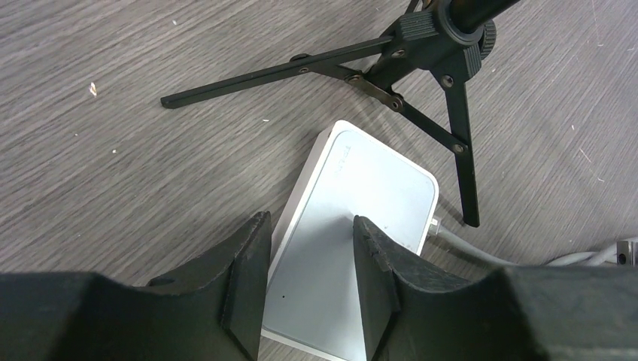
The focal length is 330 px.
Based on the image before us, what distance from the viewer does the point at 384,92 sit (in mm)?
176

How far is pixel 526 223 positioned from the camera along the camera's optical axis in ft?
0.76

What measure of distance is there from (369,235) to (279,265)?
49 mm

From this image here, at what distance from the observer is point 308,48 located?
182mm

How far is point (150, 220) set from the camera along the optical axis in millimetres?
143

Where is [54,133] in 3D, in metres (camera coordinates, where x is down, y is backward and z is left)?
(-0.020, -0.133, 0.110)

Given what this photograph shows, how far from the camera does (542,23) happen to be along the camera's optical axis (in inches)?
10.53

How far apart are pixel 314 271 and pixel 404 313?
0.09m

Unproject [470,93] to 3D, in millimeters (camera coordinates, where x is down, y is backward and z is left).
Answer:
(-62, -225, -106)

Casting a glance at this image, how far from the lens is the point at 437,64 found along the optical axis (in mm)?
143

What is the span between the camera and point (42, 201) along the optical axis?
0.13 m

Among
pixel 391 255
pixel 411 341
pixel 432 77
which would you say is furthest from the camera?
pixel 432 77

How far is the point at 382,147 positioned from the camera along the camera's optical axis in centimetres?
16.5

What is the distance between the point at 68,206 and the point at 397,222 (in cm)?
14.7

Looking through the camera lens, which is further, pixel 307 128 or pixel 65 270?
pixel 307 128

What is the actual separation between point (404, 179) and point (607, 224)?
22.2cm

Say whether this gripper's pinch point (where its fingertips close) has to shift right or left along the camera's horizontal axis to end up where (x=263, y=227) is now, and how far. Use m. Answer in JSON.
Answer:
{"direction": "left", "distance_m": 0.019}

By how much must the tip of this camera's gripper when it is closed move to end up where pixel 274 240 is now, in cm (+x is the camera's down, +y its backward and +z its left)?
(0.9, -0.2, 1.8)

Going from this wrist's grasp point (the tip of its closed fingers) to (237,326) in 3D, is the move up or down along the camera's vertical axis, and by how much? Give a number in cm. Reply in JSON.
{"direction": "down", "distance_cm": 1.8}

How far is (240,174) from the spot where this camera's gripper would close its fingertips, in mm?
43

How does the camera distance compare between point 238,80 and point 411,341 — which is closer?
point 411,341

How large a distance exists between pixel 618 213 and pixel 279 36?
0.31 m

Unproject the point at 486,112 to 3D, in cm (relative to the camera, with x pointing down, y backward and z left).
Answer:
(-5.0, -22.9, -11.9)

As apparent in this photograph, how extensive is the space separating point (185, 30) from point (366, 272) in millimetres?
142

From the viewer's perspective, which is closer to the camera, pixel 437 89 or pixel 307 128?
pixel 307 128

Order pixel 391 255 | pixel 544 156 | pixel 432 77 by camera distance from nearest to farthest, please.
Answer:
pixel 391 255, pixel 432 77, pixel 544 156

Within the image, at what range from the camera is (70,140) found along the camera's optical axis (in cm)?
13.5
